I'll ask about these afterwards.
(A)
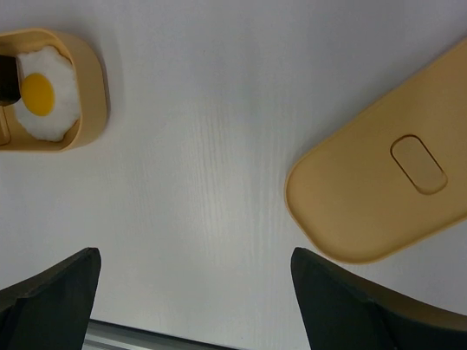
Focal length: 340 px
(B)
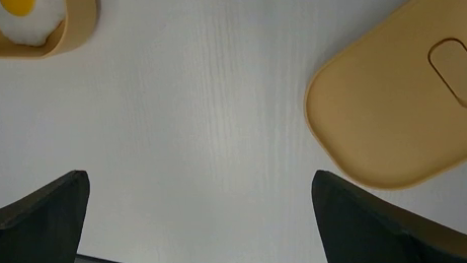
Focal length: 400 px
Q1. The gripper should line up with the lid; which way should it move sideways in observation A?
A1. Right

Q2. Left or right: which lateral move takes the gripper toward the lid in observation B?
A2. Right

